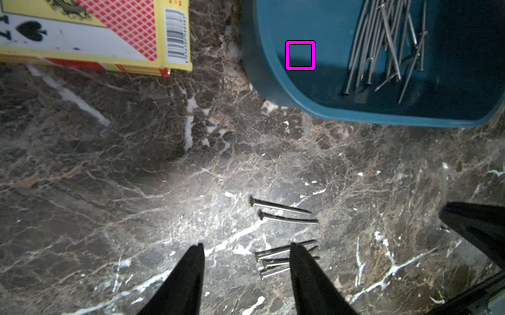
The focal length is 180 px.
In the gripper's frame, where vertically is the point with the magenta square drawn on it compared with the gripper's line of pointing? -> up by 90 mm
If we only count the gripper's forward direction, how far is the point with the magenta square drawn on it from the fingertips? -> 115 mm
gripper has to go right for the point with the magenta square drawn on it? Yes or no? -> yes
